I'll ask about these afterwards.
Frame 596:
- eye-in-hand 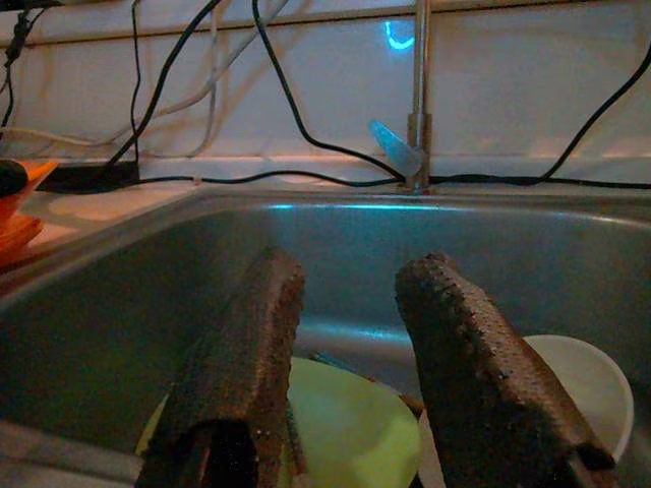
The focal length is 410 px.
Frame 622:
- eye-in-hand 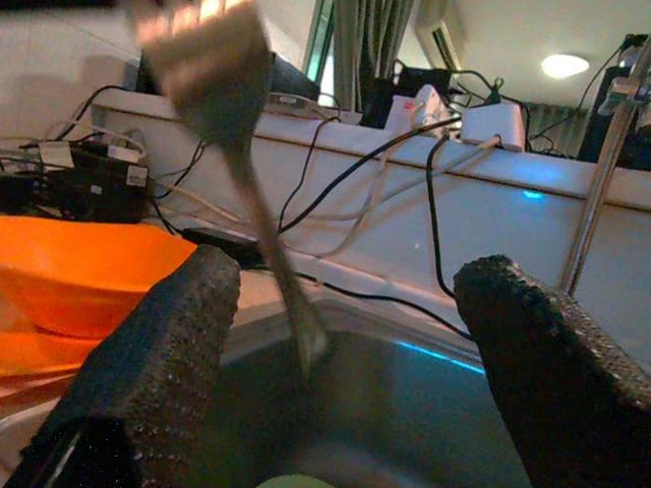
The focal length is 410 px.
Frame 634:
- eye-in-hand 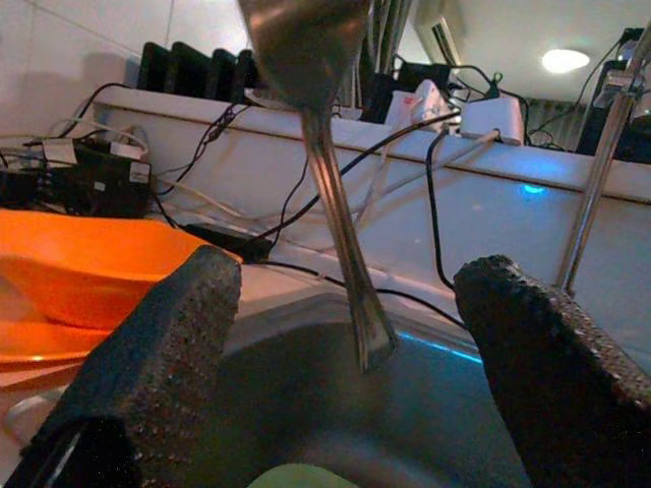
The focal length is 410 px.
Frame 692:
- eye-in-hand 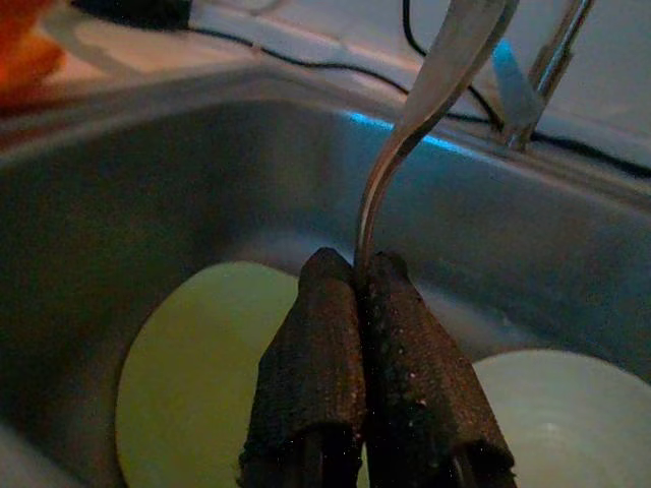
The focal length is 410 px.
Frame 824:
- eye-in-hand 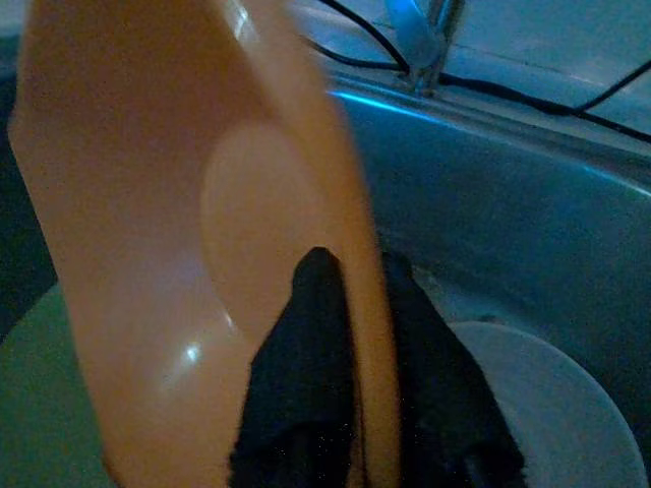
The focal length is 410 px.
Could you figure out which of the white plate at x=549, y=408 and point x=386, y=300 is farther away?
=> The white plate at x=549, y=408.
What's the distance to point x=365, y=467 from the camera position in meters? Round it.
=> 0.06 m.
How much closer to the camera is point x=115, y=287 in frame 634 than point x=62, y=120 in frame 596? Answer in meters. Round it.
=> 0.35 m.
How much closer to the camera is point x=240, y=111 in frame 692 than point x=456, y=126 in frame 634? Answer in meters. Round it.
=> 0.19 m.
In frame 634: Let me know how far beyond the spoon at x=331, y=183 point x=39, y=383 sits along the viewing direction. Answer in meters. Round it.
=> 0.13 m.
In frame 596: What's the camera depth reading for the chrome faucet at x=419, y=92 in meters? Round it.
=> 0.45 m.
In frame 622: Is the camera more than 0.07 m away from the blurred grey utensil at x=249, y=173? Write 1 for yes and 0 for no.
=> 1
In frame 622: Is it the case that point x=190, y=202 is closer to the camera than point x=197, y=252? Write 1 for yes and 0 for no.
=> 0
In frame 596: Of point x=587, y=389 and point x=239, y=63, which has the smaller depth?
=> Point x=587, y=389.
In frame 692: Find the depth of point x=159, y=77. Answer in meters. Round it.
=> 0.33 m.
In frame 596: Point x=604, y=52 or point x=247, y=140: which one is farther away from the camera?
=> Point x=247, y=140.
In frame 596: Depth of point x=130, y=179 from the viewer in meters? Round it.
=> 0.58 m.
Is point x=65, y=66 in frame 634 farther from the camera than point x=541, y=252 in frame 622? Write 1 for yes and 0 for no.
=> 1
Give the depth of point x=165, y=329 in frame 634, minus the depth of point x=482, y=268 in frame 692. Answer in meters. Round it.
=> -0.33 m.
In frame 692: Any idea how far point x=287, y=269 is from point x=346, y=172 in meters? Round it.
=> 0.11 m.
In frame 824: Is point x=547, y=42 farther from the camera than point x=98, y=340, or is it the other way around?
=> Point x=547, y=42.
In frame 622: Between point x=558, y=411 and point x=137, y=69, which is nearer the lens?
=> Point x=558, y=411.
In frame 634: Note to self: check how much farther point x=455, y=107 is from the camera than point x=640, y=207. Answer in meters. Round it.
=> 0.11 m.
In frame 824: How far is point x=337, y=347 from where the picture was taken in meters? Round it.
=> 0.06 m.
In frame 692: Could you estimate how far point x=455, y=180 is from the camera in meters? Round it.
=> 0.38 m.
